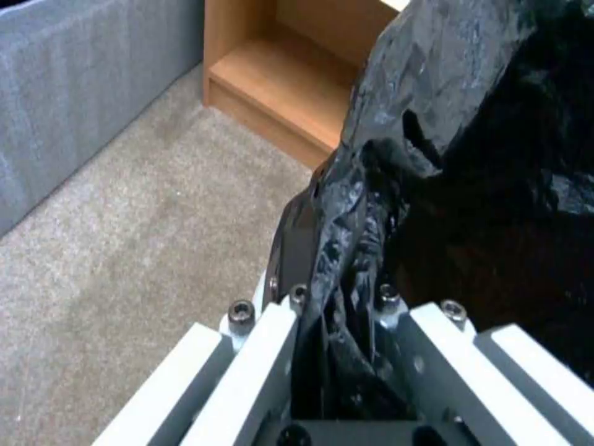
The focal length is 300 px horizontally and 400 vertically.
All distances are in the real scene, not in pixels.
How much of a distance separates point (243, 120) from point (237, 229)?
21.8 cm

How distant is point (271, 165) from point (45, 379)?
0.424 metres

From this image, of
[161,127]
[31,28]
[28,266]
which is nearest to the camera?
[31,28]

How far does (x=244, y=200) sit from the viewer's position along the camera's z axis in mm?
553

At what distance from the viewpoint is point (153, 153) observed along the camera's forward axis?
0.555 meters

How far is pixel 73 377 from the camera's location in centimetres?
34.9

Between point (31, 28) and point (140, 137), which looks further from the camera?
point (140, 137)

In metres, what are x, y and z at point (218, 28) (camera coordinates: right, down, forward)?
(-0.152, -0.284, 0.591)

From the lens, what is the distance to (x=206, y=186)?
54.6 centimetres

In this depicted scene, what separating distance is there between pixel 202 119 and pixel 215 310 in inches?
13.20

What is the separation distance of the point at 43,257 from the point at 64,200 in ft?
0.261

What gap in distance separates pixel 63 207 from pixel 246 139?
1.074 feet

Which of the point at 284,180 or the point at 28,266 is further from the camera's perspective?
the point at 284,180

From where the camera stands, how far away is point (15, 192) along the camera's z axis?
39.8 centimetres

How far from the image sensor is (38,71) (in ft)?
1.227

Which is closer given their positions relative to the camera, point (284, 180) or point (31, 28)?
point (31, 28)

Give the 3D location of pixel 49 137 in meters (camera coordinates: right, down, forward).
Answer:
(-0.342, -0.088, 0.417)

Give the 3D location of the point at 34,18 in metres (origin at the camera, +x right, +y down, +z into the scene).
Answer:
(-0.309, -0.180, 0.356)

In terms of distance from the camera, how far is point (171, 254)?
1.514ft

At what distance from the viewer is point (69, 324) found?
37.6cm

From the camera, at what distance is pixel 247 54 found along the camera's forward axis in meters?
0.674

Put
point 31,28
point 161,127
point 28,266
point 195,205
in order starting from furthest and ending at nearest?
1. point 161,127
2. point 195,205
3. point 28,266
4. point 31,28

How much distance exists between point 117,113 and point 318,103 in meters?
0.382
